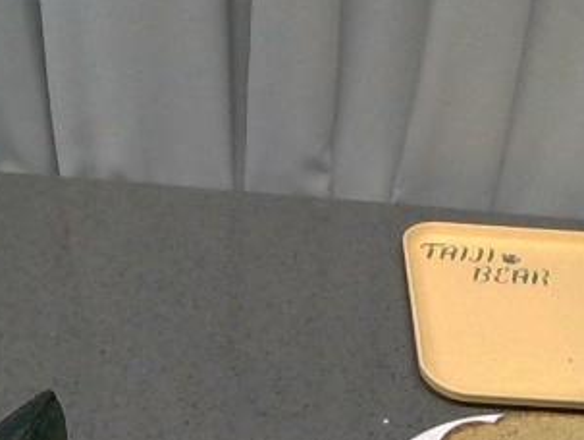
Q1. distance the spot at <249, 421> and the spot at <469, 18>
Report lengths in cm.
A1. 37.9

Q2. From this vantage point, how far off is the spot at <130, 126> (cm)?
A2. 73.6

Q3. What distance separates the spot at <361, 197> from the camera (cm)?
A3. 75.4

